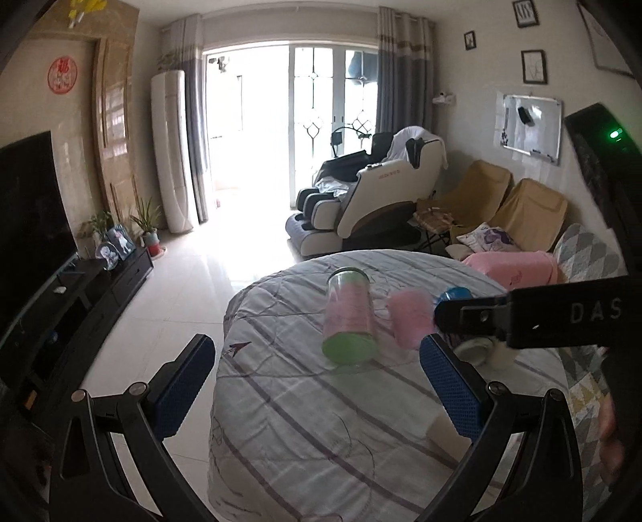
Using depth, how far is the spot at (468, 352) from the spot at (462, 266)? Report lengths in metres. Answer in JSON.
Answer:
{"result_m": 0.29}
Estimate how far from the lens the spot at (468, 352) is. Report lengths in metres. Answer in JSON.
Answer:
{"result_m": 0.25}
The spot at (353, 62) is how far from the camera? Report lengths in metres. Answer in JSON.
Answer:
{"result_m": 2.04}
